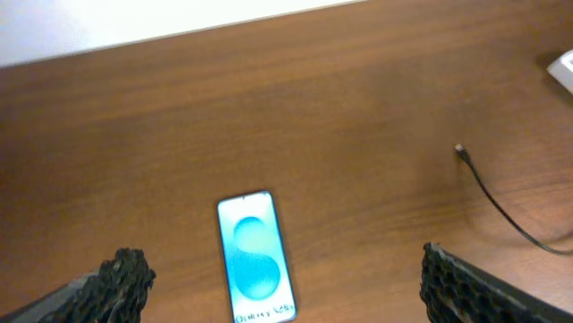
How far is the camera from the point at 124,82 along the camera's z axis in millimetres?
489

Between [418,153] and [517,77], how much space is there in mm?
238

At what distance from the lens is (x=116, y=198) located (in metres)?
0.404

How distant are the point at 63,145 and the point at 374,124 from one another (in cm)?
47.8

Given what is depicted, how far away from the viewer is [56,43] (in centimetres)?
46.7

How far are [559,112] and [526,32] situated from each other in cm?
17.1

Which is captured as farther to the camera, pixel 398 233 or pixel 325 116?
pixel 325 116

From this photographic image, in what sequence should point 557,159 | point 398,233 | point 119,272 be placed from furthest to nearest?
point 557,159, point 398,233, point 119,272

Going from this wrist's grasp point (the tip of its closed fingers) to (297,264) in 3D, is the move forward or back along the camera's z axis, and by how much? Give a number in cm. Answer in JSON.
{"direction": "forward", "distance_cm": 26.8}

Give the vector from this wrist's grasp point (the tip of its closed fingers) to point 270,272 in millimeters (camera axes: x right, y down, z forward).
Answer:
(-19, 101, 260)

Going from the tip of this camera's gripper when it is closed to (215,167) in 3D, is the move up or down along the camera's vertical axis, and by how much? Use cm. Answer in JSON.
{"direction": "up", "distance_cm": 2.6}

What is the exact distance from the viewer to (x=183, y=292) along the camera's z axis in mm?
352

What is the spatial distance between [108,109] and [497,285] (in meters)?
0.536

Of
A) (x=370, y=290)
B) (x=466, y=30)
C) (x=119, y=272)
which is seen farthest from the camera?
(x=466, y=30)

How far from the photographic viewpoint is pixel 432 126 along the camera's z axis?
1.450 ft

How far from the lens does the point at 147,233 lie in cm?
38.3

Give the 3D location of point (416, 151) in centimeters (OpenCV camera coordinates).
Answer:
(19.0, -1.6, 42.6)

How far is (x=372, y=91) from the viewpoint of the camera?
47.2 centimetres

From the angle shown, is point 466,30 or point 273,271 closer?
point 273,271

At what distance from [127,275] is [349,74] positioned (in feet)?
1.527

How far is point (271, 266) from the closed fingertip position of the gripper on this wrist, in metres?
0.280

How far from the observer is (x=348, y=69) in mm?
492

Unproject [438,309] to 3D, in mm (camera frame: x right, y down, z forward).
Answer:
(47, 46, 90)

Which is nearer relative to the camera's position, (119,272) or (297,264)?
(119,272)

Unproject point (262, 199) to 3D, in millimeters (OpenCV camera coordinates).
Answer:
(-33, 51, 394)

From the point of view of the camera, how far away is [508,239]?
0.373 metres
